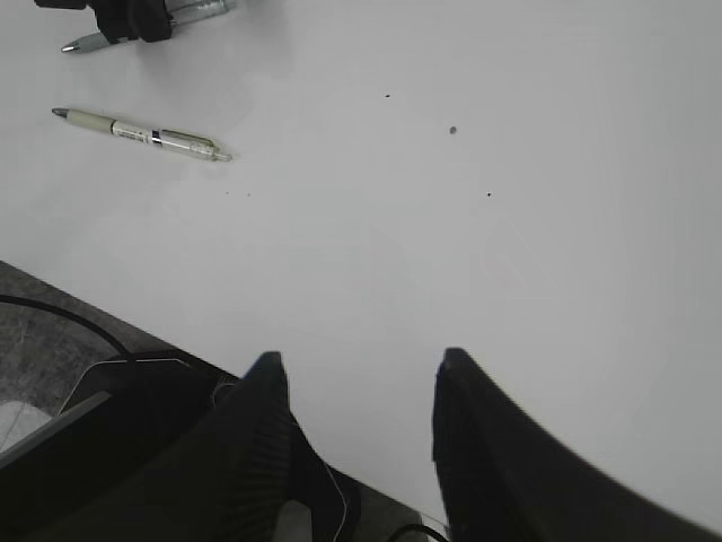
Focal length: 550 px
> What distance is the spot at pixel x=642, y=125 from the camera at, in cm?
42.4
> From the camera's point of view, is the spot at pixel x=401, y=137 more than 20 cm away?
Yes.
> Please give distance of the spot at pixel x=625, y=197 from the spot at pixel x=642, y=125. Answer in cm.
6.0
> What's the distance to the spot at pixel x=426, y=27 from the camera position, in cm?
45.3
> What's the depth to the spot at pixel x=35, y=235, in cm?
42.4
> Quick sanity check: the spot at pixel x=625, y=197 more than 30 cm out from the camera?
Yes.
